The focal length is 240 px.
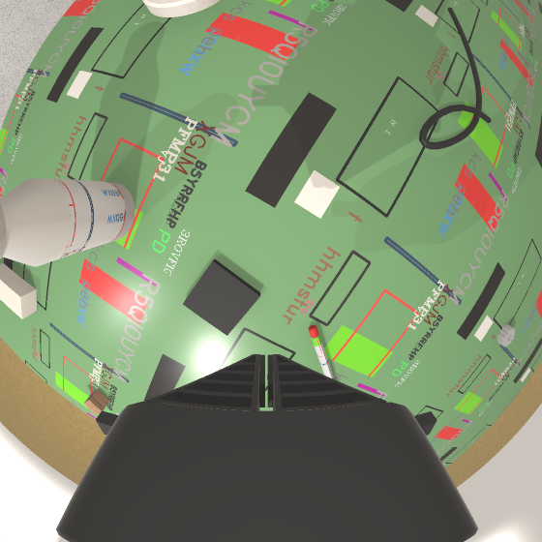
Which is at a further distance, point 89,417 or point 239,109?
point 89,417

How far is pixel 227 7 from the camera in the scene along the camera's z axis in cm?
12.7

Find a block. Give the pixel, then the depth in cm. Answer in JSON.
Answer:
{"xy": [97, 402], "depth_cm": 21.8}

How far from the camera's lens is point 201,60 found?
0.144 m

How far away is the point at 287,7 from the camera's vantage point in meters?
0.128

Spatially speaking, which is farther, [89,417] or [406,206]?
[89,417]

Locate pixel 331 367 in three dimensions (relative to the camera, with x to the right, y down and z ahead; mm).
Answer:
(58, 93, 219)

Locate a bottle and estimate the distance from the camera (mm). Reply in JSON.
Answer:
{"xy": [62, 218], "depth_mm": 96}

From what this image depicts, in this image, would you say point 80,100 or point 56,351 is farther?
point 56,351

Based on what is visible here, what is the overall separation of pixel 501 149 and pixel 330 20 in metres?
0.223

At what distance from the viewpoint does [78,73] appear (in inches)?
5.30

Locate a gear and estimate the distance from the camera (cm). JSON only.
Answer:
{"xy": [506, 335], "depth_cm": 20.6}

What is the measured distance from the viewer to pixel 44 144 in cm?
15.3

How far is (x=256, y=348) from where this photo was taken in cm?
21.2

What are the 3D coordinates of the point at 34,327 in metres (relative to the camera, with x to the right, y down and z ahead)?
(-0.313, 0.075, 0.209)

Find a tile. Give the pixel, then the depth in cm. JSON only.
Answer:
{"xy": [221, 297], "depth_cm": 19.0}

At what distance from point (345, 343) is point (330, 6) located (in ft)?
1.067

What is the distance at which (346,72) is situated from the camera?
149 millimetres

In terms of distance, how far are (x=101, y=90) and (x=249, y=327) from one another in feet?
0.872

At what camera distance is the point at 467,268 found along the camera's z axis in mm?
195

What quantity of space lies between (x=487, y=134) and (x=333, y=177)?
7.70 inches

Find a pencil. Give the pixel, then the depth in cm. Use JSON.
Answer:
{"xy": [320, 350], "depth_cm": 20.5}
